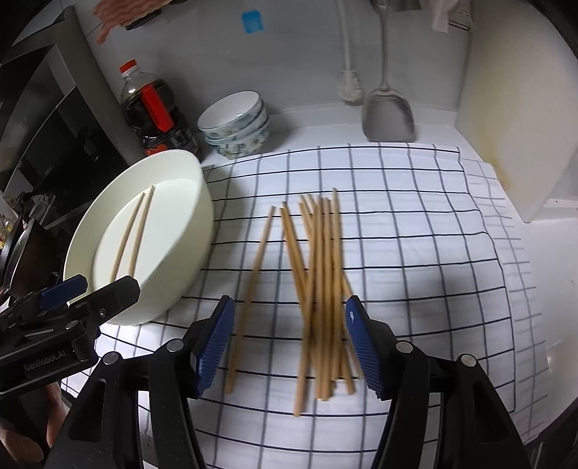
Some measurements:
> depth check: the point at <154, 167> vs the point at <301, 125>, which is farther
Format: JSON
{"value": "point at <301, 125>"}
> In the actual world, the point at <304, 190> is how far from the point at <154, 167>? Use millimetres. Format: JSON
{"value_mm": 272}
> closer one? the point at <486, 251> / the point at <388, 71>
Format: JSON
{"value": "point at <486, 251>"}
> At what distance from the camera does the point at <304, 190> appear? Use millimetres. Format: JSON
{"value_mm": 325}
> Quick one: depth of the point at <249, 284>? Use millimetres. Format: JSON
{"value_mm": 259}
> What's the range from the camera to the point at <364, 74>? Use millimetres. Format: JSON
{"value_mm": 333}
